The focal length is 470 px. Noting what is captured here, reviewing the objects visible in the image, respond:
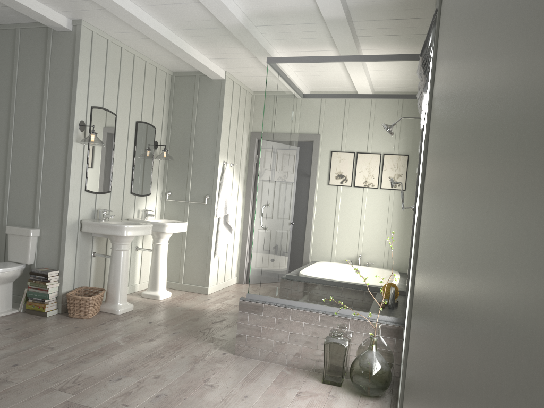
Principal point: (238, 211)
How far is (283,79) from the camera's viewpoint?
363 cm

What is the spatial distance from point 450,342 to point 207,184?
5.56 metres

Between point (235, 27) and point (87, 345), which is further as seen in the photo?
point (235, 27)

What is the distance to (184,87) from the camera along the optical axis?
19.7 ft

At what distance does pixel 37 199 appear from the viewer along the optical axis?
4.57 m

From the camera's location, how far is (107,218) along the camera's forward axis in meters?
4.83

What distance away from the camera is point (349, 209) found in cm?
346

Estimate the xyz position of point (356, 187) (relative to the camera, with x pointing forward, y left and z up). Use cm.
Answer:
(344, -86, 18)

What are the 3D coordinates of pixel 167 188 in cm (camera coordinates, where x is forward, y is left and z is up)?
(608, 93, 29)

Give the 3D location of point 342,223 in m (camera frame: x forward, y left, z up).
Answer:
(3.48, -0.77, -0.09)

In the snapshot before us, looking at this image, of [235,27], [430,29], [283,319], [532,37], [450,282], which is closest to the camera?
[532,37]

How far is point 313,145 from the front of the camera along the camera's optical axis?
3.55 meters

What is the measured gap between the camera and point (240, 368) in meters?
3.45

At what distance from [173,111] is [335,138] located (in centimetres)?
308

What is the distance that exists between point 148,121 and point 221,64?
3.59ft

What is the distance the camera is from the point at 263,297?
12.0ft

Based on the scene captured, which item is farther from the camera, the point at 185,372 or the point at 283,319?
the point at 283,319

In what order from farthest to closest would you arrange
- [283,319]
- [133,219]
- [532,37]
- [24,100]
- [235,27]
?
[133,219] → [24,100] → [235,27] → [283,319] → [532,37]

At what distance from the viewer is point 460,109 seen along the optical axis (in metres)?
0.49

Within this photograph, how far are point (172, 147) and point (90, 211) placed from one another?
5.45 feet

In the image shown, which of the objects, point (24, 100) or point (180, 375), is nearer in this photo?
point (180, 375)

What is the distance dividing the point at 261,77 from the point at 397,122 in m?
2.94

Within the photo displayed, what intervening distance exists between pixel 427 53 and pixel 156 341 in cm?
296
